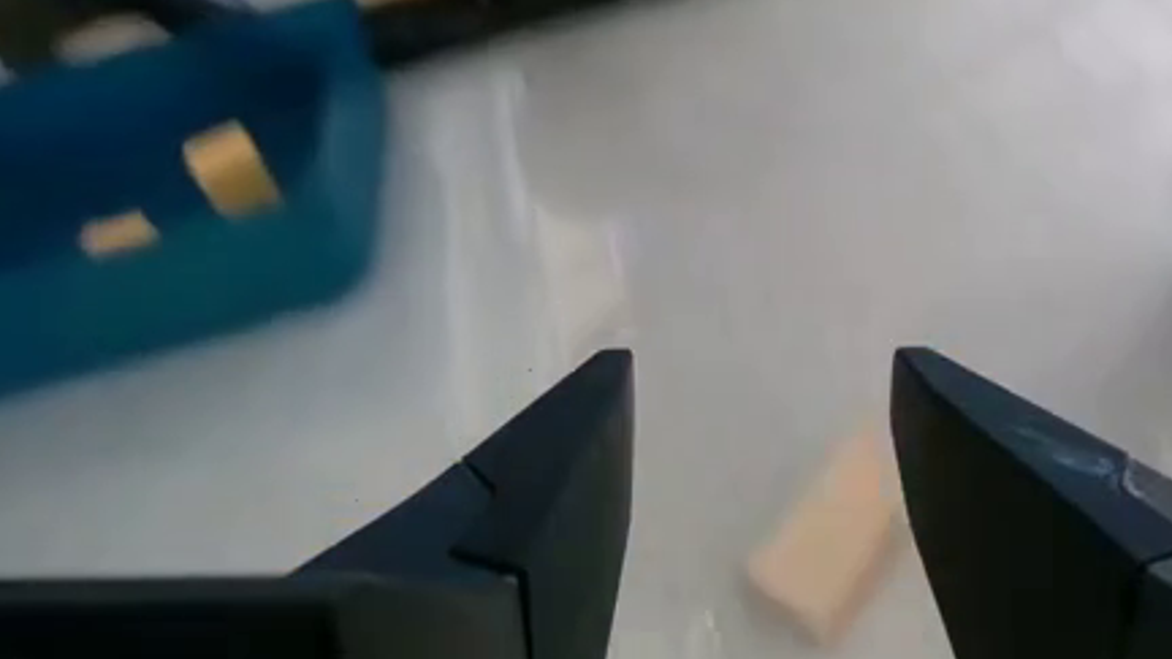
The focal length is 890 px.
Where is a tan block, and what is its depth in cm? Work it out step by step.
Position in the image: (817, 568)
Edge pixels: (802, 497), (885, 563)
Apparent span = √((885 − 802)² + (563 − 497)²) = 106 px
Physical span ≈ 3.1 cm
Distance from the camera = focal length × physical span ÷ apparent span = 890 × 3.1 ÷ 106 = 26.0 cm
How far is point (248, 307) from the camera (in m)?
0.385
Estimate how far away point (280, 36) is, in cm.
47.8
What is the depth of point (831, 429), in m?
0.308
